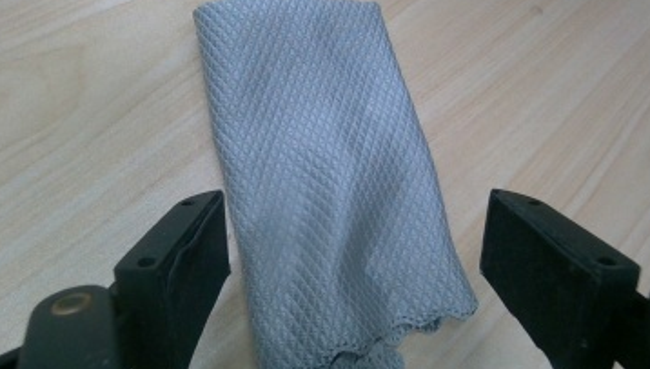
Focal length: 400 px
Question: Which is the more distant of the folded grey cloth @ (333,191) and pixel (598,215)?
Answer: pixel (598,215)

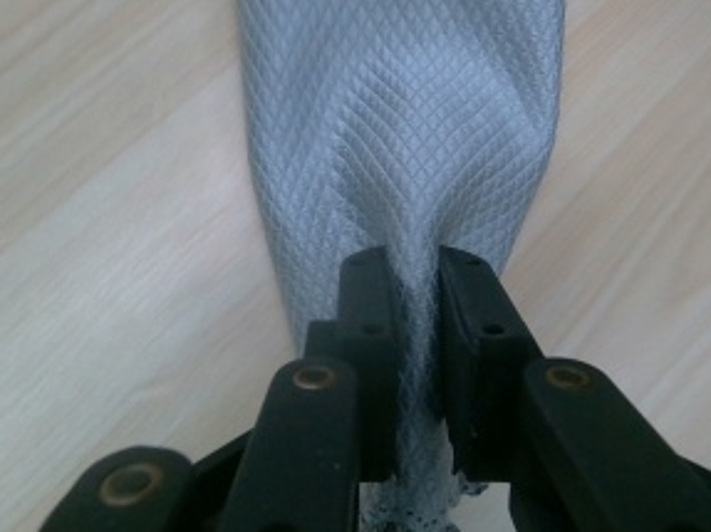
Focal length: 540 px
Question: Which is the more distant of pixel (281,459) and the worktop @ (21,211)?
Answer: the worktop @ (21,211)

